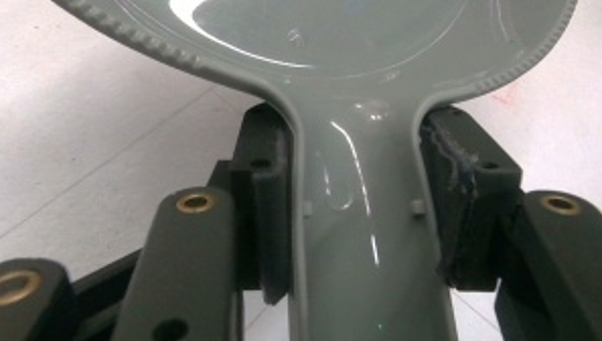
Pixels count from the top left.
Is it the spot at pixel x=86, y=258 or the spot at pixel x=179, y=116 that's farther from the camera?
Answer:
The spot at pixel x=179, y=116.
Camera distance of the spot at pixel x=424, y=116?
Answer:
4.1 inches.
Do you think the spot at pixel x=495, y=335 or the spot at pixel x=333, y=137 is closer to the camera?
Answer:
The spot at pixel x=333, y=137.
